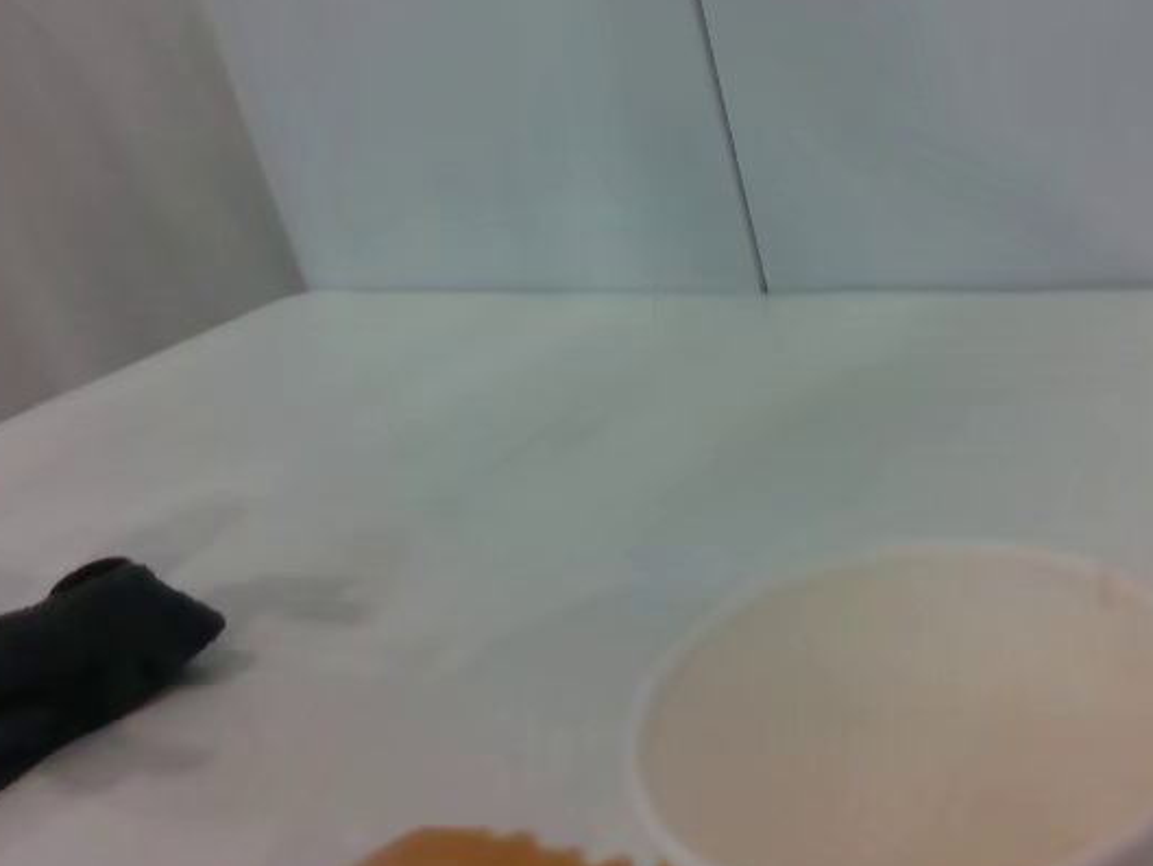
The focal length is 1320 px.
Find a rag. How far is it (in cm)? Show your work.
Location: (51, 668)
Edge pixels: (17, 611), (90, 732)
Size in the image = sqrt((90 - 17)^2 + (732 - 611)^2) = 141 px
Real size ≈ 4.1 cm
Distance from the camera = focal length * real size / size in the image = 1320 * 4.1 / 141 = 38.4 cm
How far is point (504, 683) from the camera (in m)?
0.348
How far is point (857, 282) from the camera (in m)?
0.572
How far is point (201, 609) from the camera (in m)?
0.386
